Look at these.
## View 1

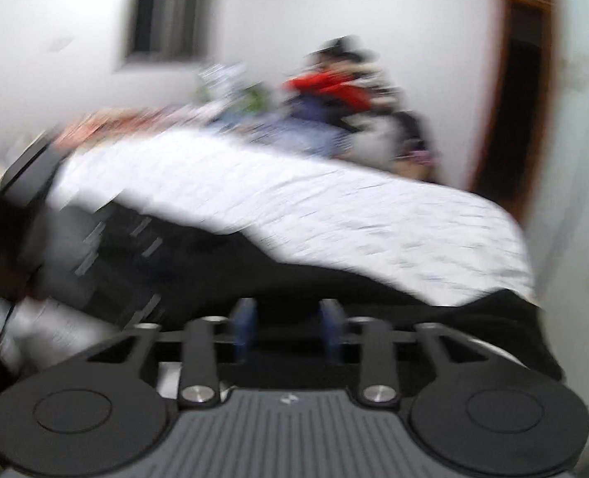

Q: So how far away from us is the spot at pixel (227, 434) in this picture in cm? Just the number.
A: 4
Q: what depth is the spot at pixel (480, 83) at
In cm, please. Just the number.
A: 209
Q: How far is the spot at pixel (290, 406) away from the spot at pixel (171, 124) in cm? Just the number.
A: 182
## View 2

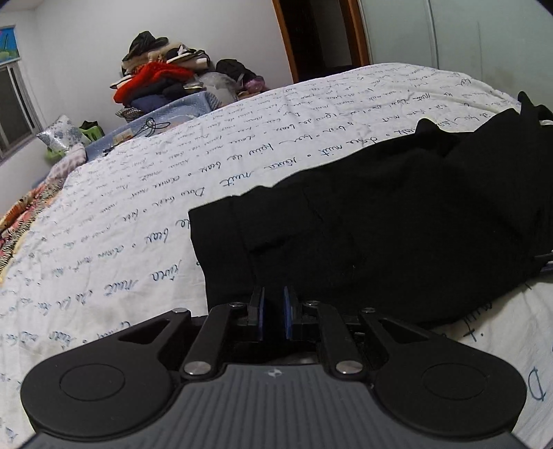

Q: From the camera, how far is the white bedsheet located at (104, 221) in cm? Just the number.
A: 35
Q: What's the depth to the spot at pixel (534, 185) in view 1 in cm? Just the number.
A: 133
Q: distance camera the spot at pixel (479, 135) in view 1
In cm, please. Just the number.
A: 229
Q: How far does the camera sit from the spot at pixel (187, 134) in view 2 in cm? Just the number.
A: 58
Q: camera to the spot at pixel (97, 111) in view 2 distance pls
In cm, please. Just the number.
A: 214
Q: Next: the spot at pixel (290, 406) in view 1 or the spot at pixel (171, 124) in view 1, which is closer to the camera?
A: spot at pixel (290, 406) in view 1
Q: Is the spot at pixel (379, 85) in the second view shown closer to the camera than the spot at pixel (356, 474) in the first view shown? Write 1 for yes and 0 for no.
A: 0
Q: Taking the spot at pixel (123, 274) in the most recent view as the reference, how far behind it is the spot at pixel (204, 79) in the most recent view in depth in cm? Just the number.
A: 174
